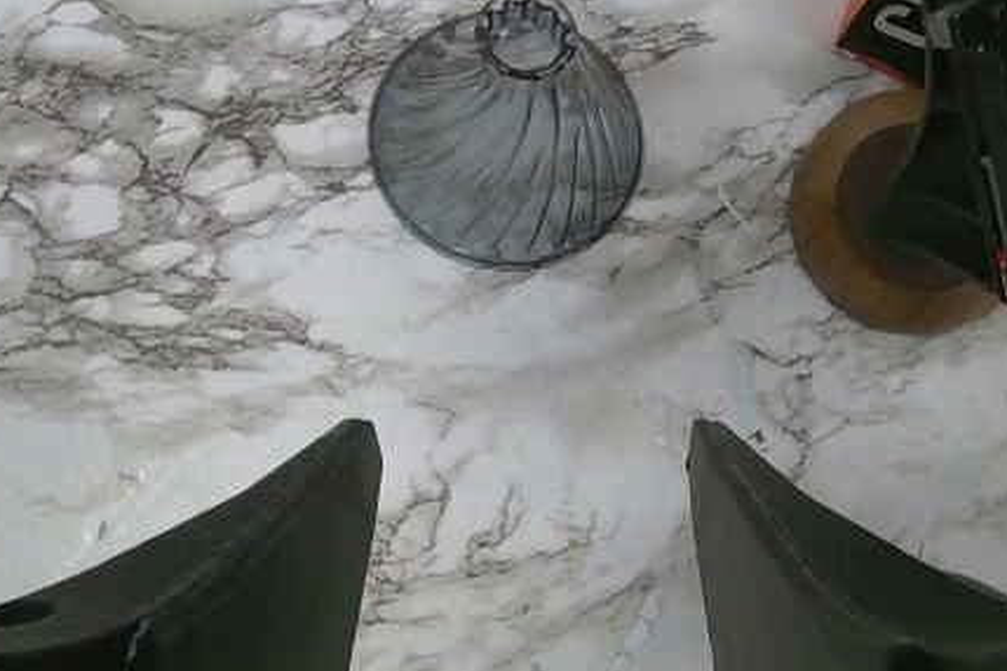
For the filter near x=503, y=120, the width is 10.8 cm.
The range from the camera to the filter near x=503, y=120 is 36.9 cm.
